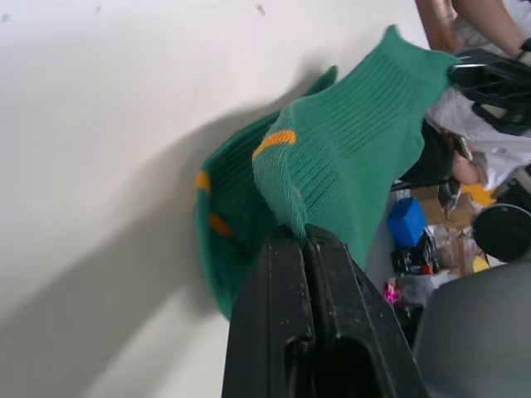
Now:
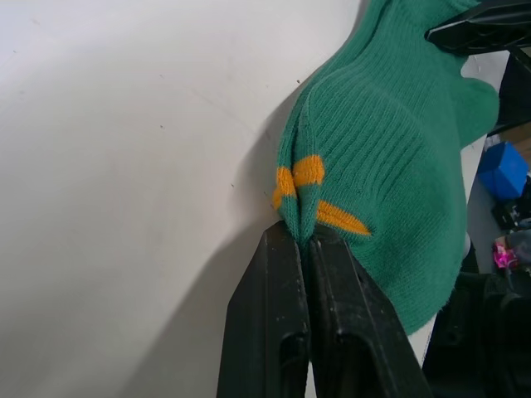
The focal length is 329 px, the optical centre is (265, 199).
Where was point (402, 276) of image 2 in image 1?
hidden
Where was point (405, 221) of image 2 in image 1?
hidden
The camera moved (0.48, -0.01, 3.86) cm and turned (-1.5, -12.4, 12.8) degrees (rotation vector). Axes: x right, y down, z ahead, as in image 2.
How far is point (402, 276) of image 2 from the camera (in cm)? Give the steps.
Match in image 1: hidden, so can't triangulate
Estimated depth ≈ 10.5 cm
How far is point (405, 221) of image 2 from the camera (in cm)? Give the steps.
Match in image 1: hidden, so can't triangulate
Estimated depth ≈ 11.3 cm
